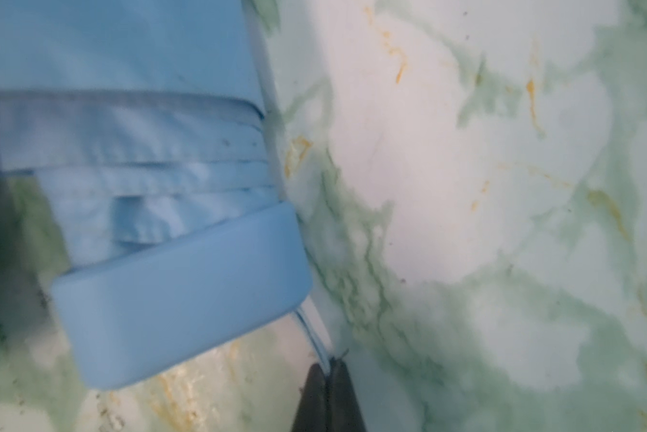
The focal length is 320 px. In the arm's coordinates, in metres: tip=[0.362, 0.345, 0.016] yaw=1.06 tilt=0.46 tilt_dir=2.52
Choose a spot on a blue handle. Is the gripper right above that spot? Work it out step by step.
Blue handle: at (185, 296)
Going straight down, the gripper lands at: (317, 382)
Error right in the picture ≈ -0.028 m
Error up in the picture ≈ 0.032 m
Picture right, in the arm's axes = (cos(yaw), sin(yaw)) = (cos(1.06), sin(1.06)) = (0.489, 0.872)
Picture up, in the arm's axes = (-sin(yaw), cos(yaw)) = (-0.872, 0.489)
Move = error right * picture right + error up * picture up = -0.028 * (0.489, 0.872) + 0.032 * (-0.872, 0.489) = (-0.042, -0.009) m
New position = tip + move = (0.362, 0.345) + (-0.042, -0.009) = (0.320, 0.336) m
Length of the move = sqrt((-0.042)^2 + (-0.009)^2) = 0.043 m
Lined up (within 0.02 m)? 0.043 >= 0.02, so no
